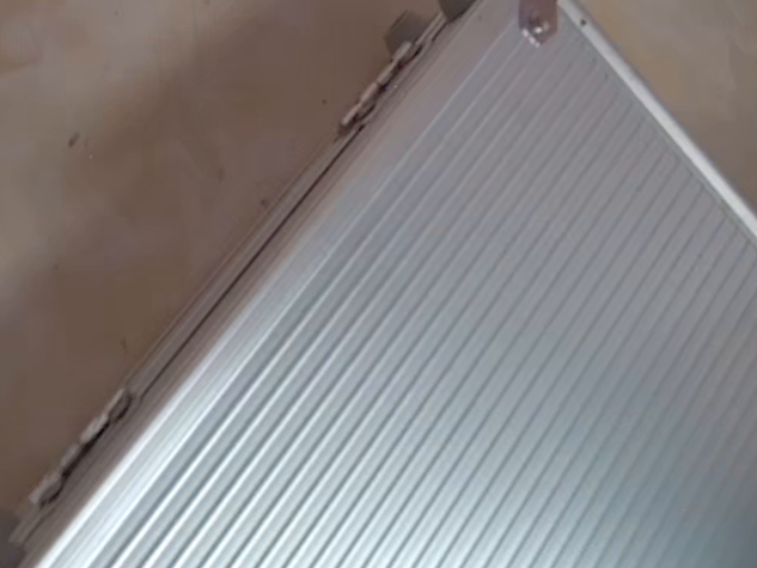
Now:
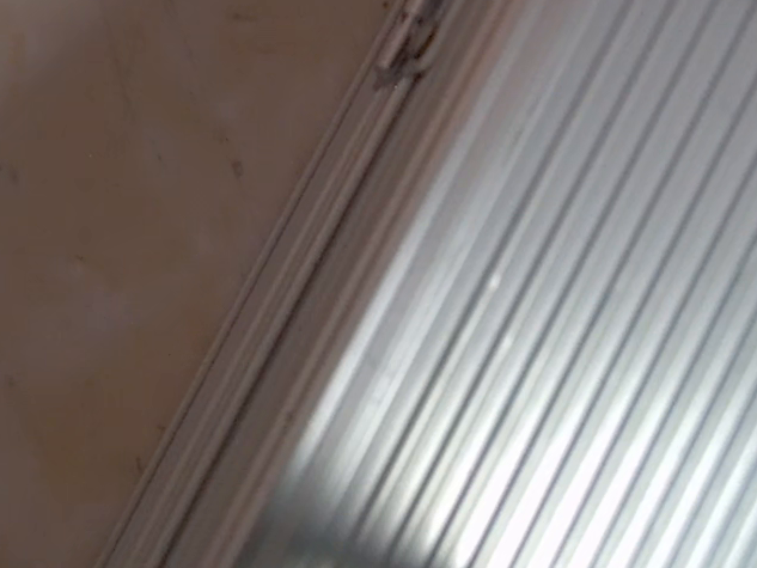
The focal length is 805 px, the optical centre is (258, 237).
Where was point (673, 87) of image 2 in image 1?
[460, 133]
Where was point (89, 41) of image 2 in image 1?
[147, 78]
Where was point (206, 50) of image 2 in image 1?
[215, 101]
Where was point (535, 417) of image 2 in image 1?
[373, 273]
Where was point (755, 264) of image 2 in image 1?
[492, 230]
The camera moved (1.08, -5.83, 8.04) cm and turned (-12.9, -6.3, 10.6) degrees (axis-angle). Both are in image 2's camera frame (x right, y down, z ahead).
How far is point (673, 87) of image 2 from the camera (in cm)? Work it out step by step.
In image 1: (460, 133)
Lens distortion: small, but non-square pixels can throw off triangulation
Estimated depth ≈ 9.4 cm
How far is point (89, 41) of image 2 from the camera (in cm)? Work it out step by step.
In image 1: (147, 78)
Lens distortion: small, but non-square pixels can throw off triangulation
Estimated depth ≈ 14.3 cm
